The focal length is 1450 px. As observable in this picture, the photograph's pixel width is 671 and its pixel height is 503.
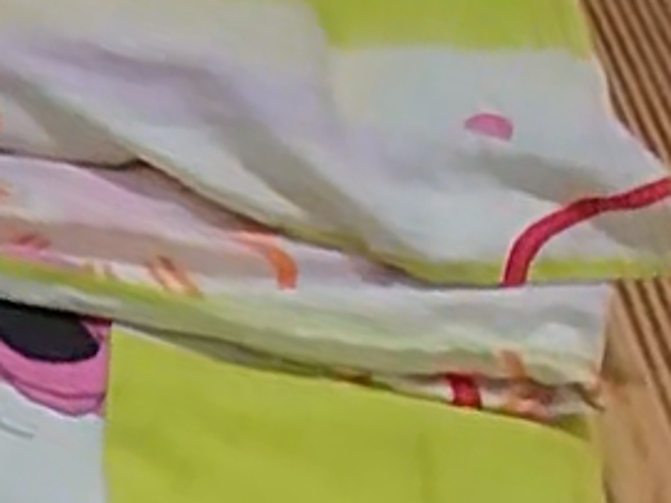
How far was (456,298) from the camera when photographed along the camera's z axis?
1.982 feet

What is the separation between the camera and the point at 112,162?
58.9cm

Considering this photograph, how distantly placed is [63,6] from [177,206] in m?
0.10

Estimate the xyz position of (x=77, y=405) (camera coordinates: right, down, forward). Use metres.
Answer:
(-0.094, 0.057, 0.528)

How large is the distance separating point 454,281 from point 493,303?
0.02 meters

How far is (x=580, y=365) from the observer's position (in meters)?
0.58

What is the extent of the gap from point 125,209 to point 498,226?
0.523 feet

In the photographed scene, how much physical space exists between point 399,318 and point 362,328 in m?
0.01

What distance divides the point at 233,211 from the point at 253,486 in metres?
0.13

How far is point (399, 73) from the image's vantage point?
2.164 feet

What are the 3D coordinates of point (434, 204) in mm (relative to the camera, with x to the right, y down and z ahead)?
(41, -21, 634)

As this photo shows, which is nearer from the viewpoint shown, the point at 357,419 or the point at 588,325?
the point at 357,419

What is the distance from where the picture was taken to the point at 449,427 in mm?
577

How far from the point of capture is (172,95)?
1.986 feet

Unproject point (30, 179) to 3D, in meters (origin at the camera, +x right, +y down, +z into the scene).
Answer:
(-0.123, -0.029, 0.578)

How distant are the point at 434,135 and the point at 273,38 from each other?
83 mm

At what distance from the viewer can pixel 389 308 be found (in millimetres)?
589

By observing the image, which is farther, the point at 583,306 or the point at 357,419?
the point at 583,306

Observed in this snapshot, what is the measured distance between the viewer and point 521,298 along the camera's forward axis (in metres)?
0.61

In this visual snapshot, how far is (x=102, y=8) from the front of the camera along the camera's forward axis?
2.018 ft
